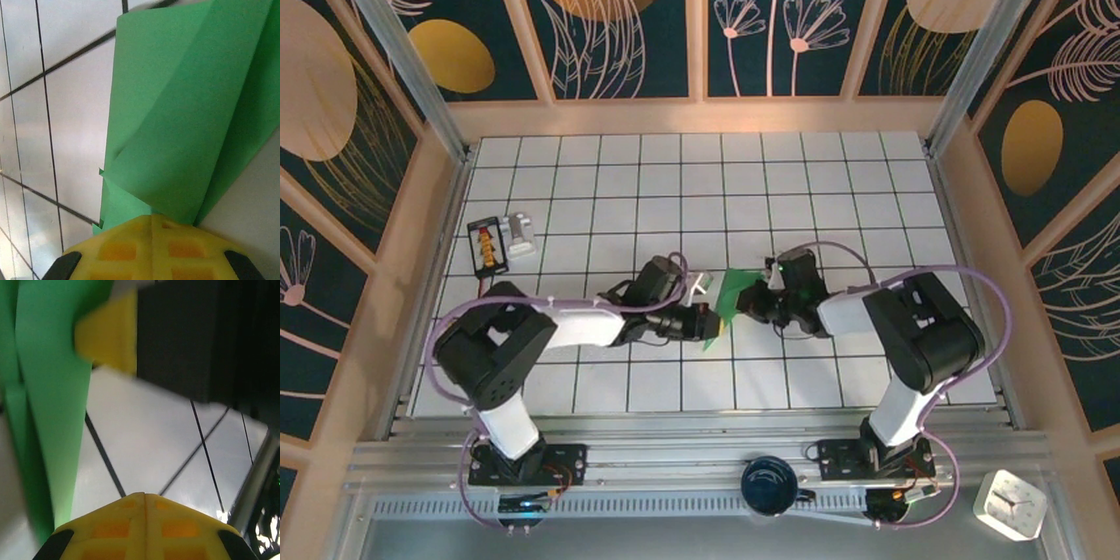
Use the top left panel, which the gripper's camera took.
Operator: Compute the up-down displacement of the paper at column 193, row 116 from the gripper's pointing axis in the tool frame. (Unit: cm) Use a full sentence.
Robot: Measured in the wrist cam image, the paper at column 193, row 116's vertical distance from the end effector's aim line is 4.6 centimetres up.
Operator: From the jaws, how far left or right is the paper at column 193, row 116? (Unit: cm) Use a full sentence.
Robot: The lateral move that lines the hand up with the paper at column 193, row 116 is 1.3 centimetres to the right.
